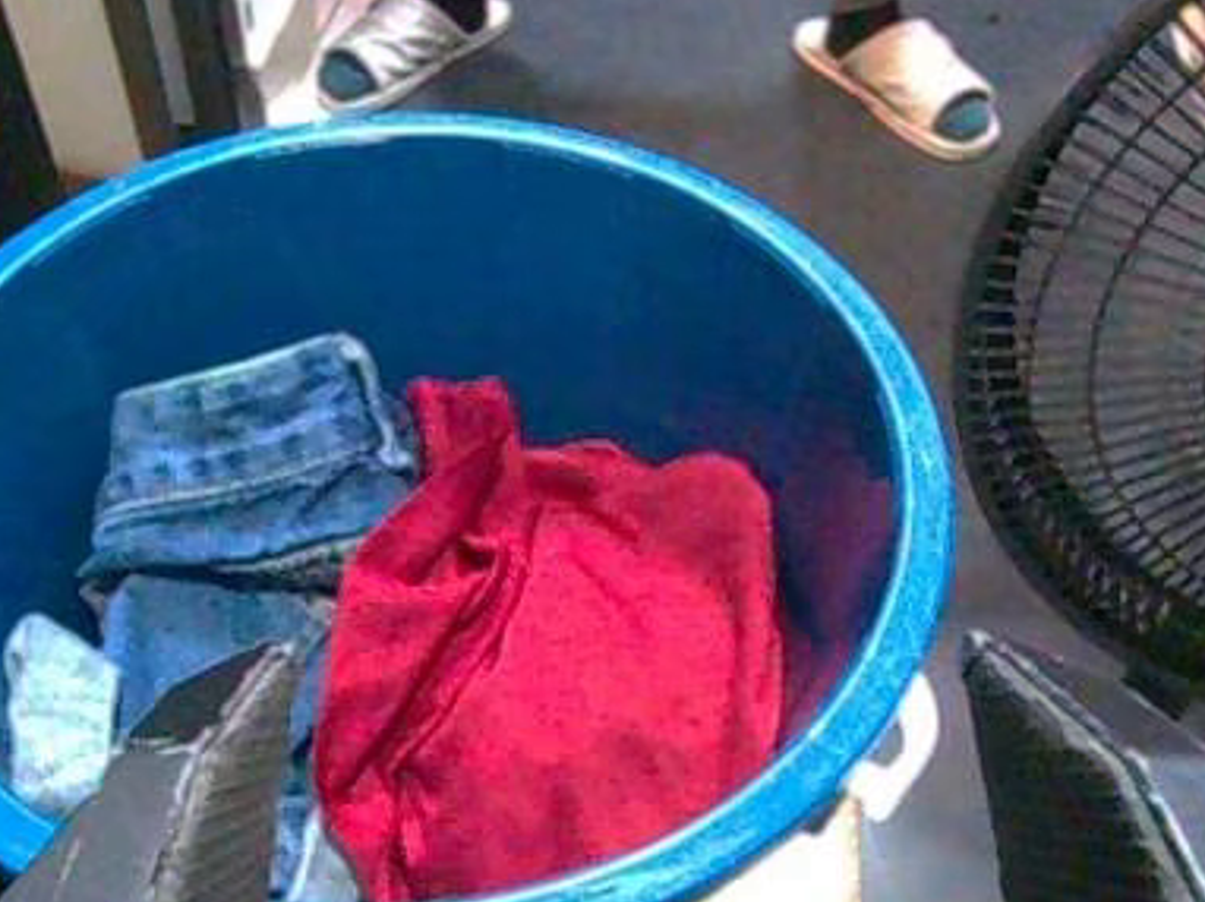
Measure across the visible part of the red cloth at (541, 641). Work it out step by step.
True size ≈ 15.6 cm
Edges: (332, 641), (780, 641)
Size in pixels = 780 - 332 = 448 px
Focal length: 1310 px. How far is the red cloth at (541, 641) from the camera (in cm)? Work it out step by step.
Depth = focal length * true size / size in pixels = 1310 * 15.6 / 448 = 45.6 cm
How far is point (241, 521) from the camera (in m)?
0.468
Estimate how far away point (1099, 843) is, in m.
0.086
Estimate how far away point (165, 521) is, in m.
0.465
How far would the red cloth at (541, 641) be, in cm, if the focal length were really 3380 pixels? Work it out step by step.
Depth = focal length * true size / size in pixels = 3380 * 15.6 / 448 = 117.7 cm
